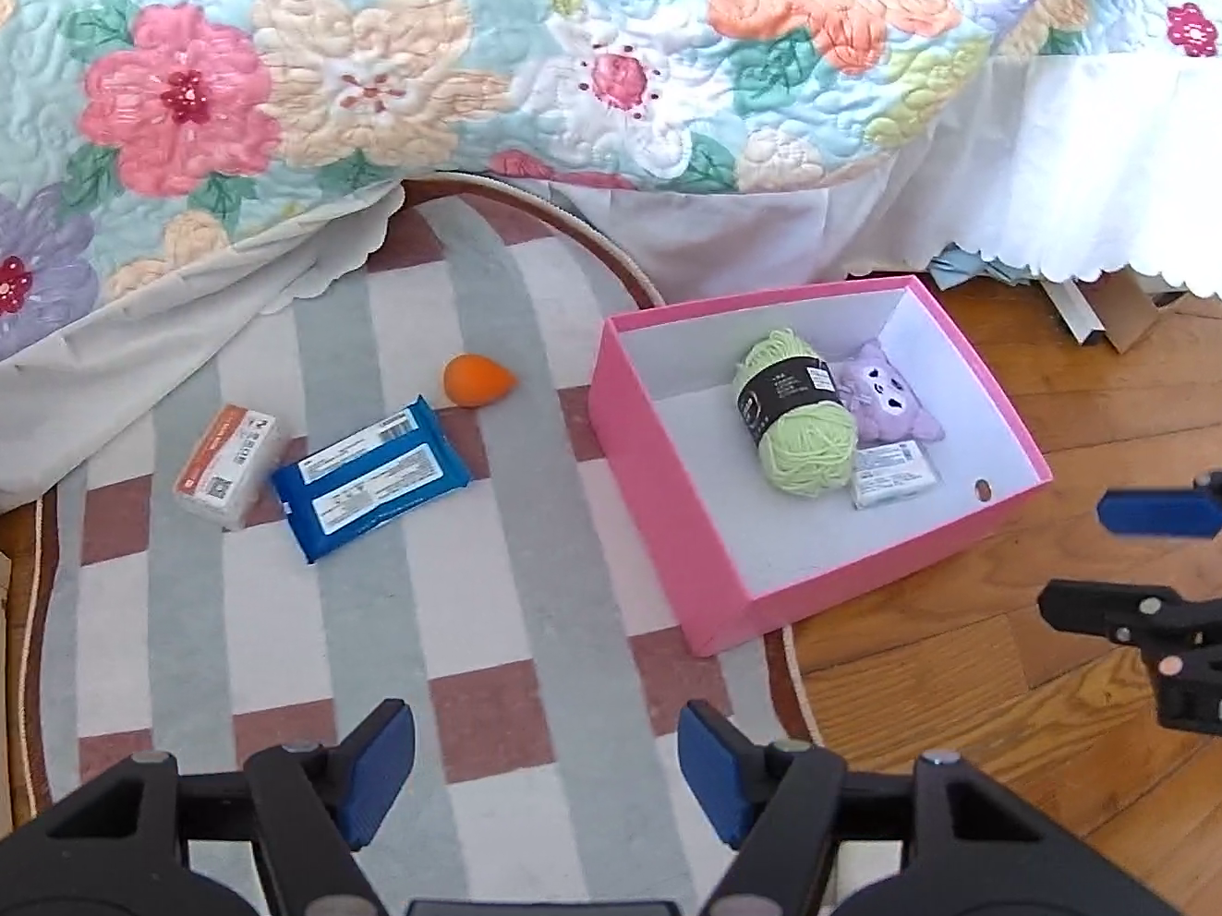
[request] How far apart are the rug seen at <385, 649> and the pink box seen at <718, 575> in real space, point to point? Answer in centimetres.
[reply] 21.4 centimetres
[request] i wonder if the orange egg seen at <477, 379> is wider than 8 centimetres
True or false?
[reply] false
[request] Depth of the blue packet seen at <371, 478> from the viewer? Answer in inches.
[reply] 18.2 inches
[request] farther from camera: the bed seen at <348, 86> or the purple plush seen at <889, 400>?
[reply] the purple plush
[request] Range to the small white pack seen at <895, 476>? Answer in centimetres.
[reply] 48.3 centimetres
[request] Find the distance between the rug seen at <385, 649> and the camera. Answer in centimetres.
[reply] 43.5 centimetres
